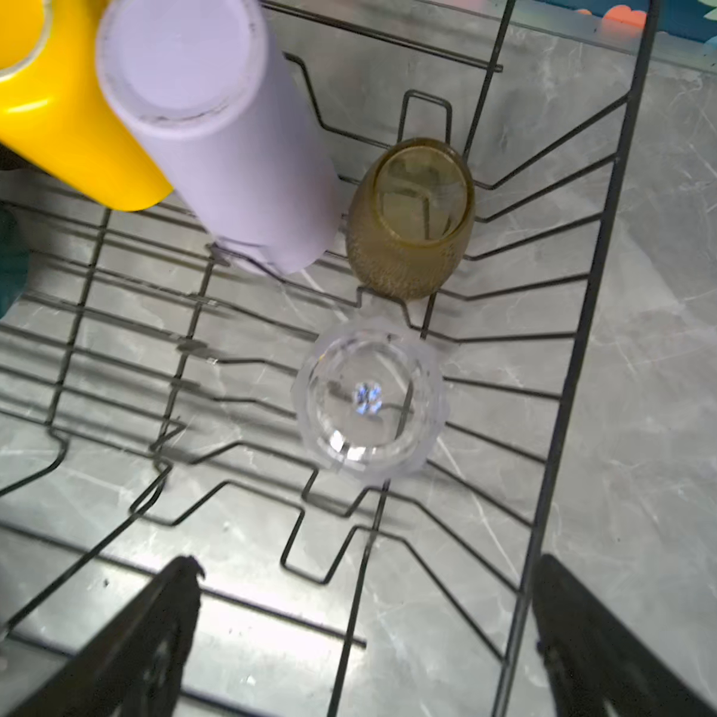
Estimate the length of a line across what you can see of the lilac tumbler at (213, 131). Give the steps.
True size ~ 5.8 cm
Endpoints: (155, 160), (296, 91)
Size in pixels = sqrt((296 - 155)**2 + (160 - 91)**2) = 157 px
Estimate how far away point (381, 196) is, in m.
0.182
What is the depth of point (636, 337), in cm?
28.0
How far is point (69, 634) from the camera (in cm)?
27.8
